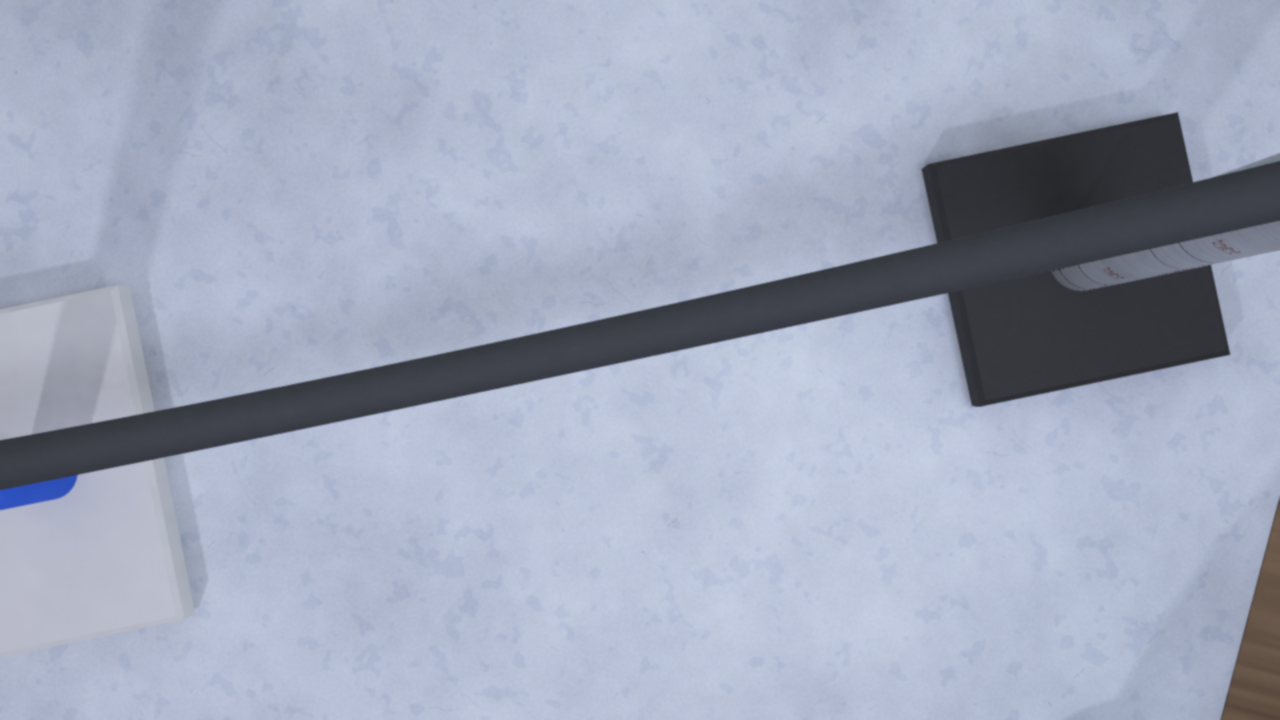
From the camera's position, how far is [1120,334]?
0.449 m

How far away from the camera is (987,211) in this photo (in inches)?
17.71

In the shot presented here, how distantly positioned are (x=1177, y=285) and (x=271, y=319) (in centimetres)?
32.8

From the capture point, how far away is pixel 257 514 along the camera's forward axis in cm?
46.4

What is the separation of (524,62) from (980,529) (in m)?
0.240

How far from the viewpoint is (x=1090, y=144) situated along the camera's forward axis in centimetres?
45.0

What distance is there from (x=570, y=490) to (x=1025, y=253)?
0.764 ft

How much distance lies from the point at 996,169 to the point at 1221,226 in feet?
0.666

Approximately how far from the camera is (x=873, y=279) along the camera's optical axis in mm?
283

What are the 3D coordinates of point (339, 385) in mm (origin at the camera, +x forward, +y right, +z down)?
(308, -73, 6)

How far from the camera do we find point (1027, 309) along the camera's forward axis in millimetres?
449

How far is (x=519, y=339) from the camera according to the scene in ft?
1.012

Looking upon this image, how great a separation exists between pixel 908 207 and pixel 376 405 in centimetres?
23.6

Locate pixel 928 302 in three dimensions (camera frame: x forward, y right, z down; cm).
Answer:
(46.4, 10.6, -2.1)

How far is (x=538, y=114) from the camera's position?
466mm

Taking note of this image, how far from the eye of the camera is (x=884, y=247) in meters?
0.465

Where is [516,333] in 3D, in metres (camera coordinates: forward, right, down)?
(0.464, -0.045, -0.010)

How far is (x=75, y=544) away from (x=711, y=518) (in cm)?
22.8
